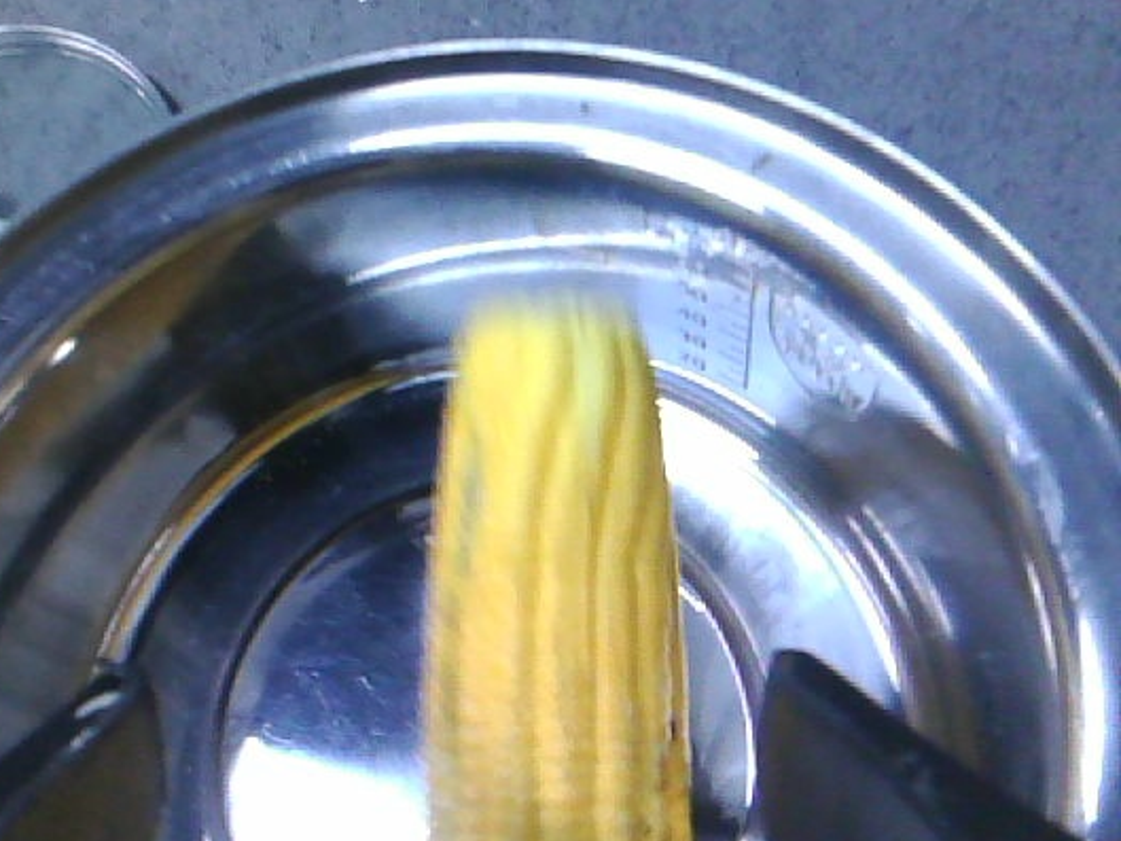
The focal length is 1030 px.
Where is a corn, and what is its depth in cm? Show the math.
Location: (554, 674)
Opposite edges: (428, 646), (678, 637)
Size in the image = sqrt((678 - 428)^2 + (646 - 637)^2) = 250 px
Real size ≈ 3.9 cm
Depth = focal length * real size / size in the image = 1030 * 3.9 / 250 = 16.1 cm
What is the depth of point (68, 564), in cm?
22.7
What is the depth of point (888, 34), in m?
0.367
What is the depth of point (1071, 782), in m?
0.144
